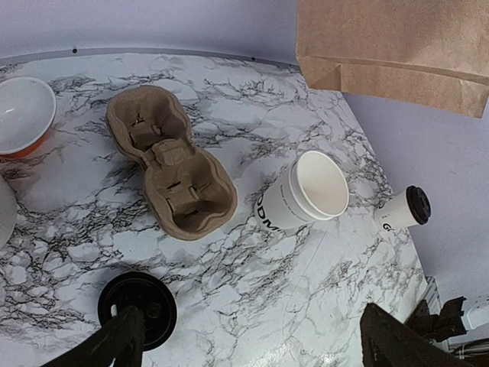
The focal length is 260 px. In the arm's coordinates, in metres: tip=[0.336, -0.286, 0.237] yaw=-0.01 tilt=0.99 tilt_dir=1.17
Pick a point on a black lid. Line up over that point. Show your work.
Black lid: pixel (140, 290)
Where the gripper would land: (156, 308)
Error right in the picture ≈ -0.021 m
Error up in the picture ≈ 0.019 m
Picture right, in the arm's axes = (cos(yaw), sin(yaw)) = (cos(-0.01), sin(-0.01)) = (1.000, -0.010)
Picture up, in the arm's axes = (-sin(yaw), cos(yaw)) = (0.010, 1.000)
Move = error right × picture right + error up × picture up = -0.021 × (1.000, -0.010) + 0.019 × (0.010, 1.000) = (-0.021, 0.019) m
Goal = tip + move = (0.336, -0.286) + (-0.021, 0.019) = (0.315, -0.267) m
Length of the move = √((-0.021)² + 0.019²) = 0.028 m
Already lined up (within 0.02 m)? 0.028 ≥ 0.02, so no
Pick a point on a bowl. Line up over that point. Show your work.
Bowl: pixel (34, 95)
Where the gripper would land: (156, 308)
Error right in the picture ≈ -0.211 m
Error up in the picture ≈ 0.221 m
Picture right, in the arm's axes = (cos(yaw), sin(yaw)) = (cos(-0.01), sin(-0.01)) = (1.000, -0.010)
Picture up, in the arm's axes = (-sin(yaw), cos(yaw)) = (0.010, 1.000)
Move = error right × picture right + error up × picture up = -0.211 × (1.000, -0.010) + 0.221 × (0.010, 1.000) = (-0.209, 0.223) m
Goal = tip + move = (0.336, -0.286) + (-0.209, 0.223) = (0.127, -0.063) m
Length of the move = √((-0.209)² + 0.223²) = 0.306 m
Already lined up (within 0.02 m)? 0.306 ≥ 0.02, so no
